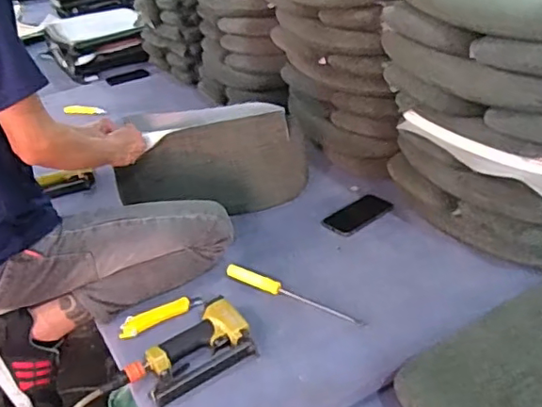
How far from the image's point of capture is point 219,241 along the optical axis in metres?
1.13

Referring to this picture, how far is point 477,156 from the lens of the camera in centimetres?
102.7

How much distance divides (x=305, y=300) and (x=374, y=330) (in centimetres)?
13.9

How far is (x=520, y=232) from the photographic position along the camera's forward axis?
1.03 metres

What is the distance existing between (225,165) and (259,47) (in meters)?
0.46

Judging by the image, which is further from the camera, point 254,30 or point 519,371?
point 254,30

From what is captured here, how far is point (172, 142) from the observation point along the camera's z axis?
127.8 cm

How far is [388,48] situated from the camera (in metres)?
1.10

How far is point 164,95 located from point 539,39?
4.964 ft

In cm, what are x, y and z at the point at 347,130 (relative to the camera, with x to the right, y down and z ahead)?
(19.3, -18.3, 141.6)

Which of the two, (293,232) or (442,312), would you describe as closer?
(442,312)

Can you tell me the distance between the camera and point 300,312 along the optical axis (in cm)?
101.7

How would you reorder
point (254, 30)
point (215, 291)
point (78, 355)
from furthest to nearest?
point (78, 355), point (254, 30), point (215, 291)

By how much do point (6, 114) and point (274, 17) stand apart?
2.718 feet

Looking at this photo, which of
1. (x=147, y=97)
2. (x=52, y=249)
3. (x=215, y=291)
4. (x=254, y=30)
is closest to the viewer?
(x=52, y=249)

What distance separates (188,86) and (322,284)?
1.22 metres

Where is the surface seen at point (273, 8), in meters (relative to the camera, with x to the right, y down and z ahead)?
(0.006, -0.509, 1.478)

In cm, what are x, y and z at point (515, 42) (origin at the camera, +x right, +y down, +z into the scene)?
(37.7, -24.8, 87.2)

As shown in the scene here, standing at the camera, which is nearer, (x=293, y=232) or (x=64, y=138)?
(x=64, y=138)

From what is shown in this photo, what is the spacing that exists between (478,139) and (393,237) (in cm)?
28.5

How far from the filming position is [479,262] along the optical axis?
1.12m

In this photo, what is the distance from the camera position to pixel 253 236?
4.067ft

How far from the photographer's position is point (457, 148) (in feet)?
3.47
